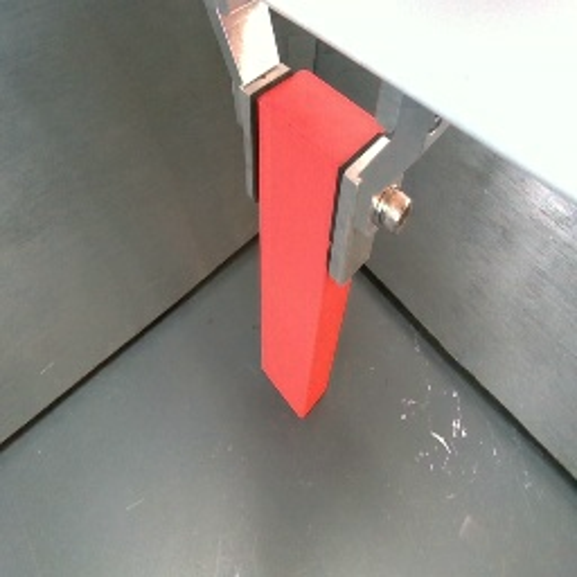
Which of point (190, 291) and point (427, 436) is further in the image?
point (190, 291)

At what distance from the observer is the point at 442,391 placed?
243 millimetres

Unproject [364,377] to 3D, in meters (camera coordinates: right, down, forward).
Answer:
(0.057, 0.045, 0.245)

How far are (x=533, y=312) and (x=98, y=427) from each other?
28.0 centimetres

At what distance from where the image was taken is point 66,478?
206 millimetres

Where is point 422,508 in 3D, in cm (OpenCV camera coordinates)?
(8.4, 9.7, 20.8)

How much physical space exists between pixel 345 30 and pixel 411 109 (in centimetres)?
2.6

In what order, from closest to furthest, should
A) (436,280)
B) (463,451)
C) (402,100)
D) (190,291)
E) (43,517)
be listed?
(402,100)
(43,517)
(463,451)
(436,280)
(190,291)

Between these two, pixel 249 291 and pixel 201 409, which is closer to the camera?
pixel 201 409

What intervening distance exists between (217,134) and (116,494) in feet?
0.633

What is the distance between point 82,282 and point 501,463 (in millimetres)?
279

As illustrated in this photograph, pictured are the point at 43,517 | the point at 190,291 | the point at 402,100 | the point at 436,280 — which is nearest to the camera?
the point at 402,100

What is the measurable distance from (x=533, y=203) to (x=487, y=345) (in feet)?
0.243

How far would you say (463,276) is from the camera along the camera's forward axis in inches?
9.53

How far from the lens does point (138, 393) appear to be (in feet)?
0.761

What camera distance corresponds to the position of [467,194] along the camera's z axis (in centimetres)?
24.3

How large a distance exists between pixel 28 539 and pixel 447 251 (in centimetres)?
28.9

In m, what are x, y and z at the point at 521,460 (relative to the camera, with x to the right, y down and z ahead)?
(0.153, 0.081, 0.223)

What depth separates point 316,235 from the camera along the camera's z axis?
132 millimetres

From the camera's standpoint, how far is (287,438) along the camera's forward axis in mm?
223

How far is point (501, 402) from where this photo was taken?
22.8 cm

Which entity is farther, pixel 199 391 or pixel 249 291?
pixel 249 291

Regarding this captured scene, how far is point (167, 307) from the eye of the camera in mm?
252
